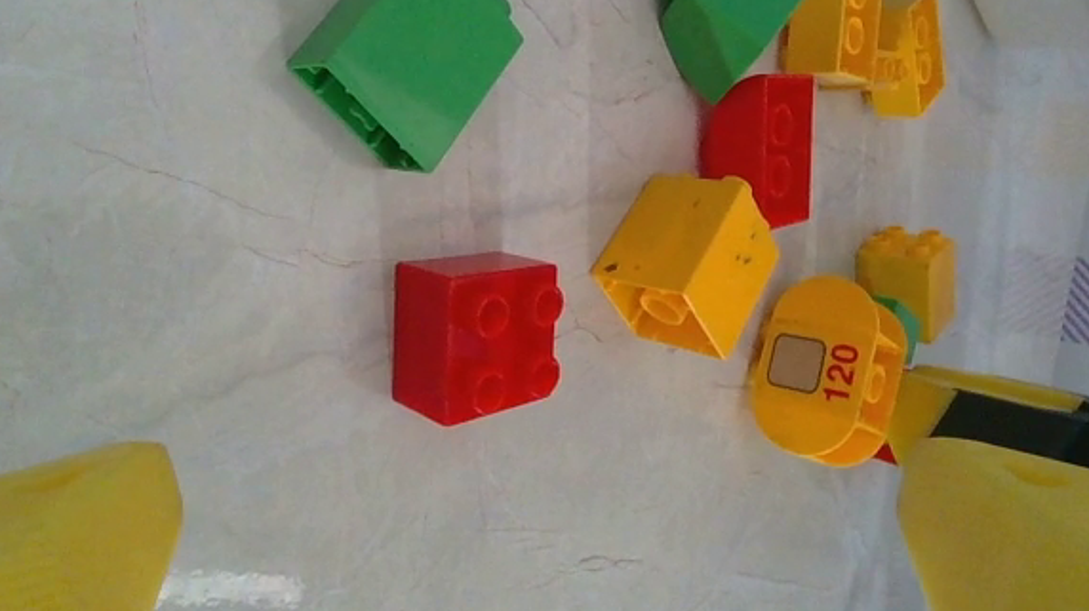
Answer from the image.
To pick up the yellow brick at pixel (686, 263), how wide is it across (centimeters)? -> 4.5 cm.
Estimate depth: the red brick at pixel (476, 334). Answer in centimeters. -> 15.2 cm.
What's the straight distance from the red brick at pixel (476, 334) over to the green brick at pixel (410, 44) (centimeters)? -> 5.9 cm.
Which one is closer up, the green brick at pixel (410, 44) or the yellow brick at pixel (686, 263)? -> The green brick.
